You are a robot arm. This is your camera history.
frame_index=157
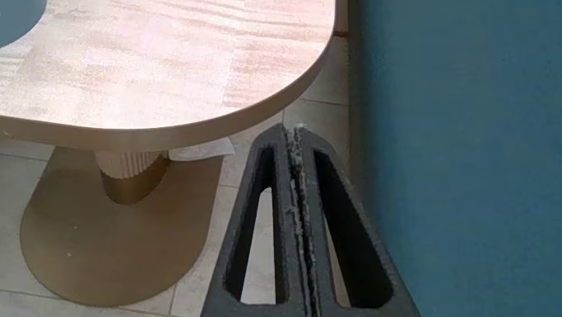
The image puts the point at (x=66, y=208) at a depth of 42.5 in.
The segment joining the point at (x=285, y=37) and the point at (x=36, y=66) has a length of 6.6 in.
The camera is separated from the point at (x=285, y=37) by 14.7 in.
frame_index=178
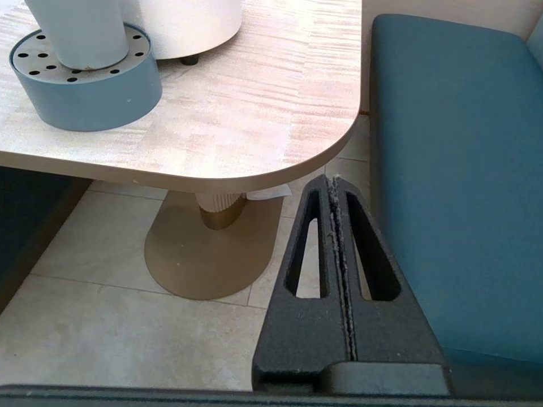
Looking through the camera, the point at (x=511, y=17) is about 47.3 in away.
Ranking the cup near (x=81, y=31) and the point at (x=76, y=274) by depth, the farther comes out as the point at (x=76, y=274).
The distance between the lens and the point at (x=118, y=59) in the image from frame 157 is 13.3 in.
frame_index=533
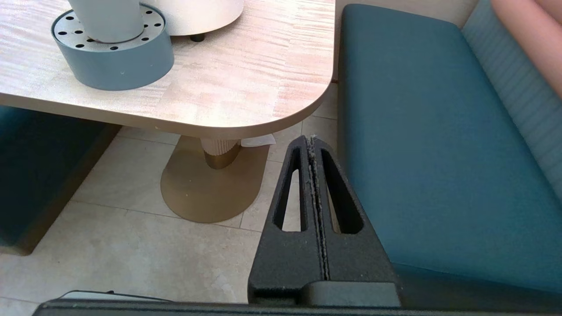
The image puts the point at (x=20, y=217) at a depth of 31.8 in.
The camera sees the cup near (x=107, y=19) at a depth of 11.4 in.
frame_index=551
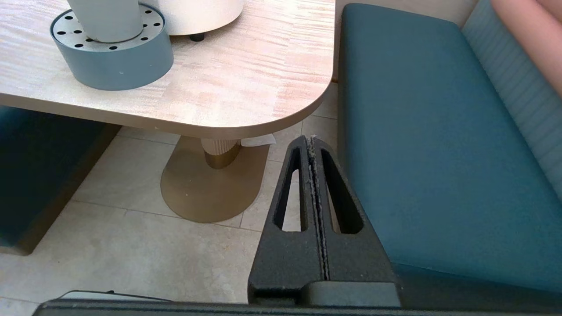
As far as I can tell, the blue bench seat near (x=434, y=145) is 30.1 in from the camera.
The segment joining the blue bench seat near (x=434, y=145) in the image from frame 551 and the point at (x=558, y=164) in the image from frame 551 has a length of 13.7 in.
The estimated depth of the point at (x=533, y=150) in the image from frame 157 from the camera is 31.3 in.
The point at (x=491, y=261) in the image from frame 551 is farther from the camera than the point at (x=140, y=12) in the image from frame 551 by 9.3 in.
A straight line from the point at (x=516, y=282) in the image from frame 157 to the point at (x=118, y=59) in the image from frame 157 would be 21.0 in long.
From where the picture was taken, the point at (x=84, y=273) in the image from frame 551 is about 34.1 in away.
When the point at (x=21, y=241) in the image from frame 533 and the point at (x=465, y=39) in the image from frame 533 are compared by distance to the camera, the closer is the point at (x=21, y=241) in the image from frame 533.
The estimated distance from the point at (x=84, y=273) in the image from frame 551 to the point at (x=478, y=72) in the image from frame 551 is 58.6 in.
